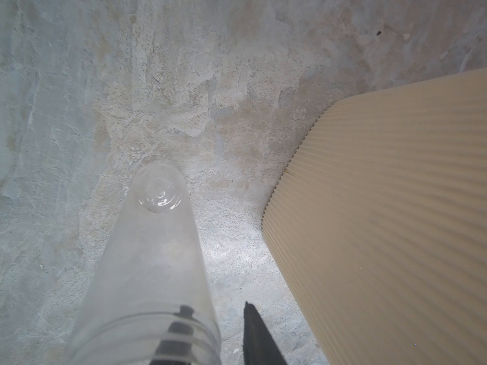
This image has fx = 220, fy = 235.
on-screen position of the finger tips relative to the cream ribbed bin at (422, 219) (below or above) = below
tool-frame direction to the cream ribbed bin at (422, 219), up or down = up
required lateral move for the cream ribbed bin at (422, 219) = right
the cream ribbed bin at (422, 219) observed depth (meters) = 0.102
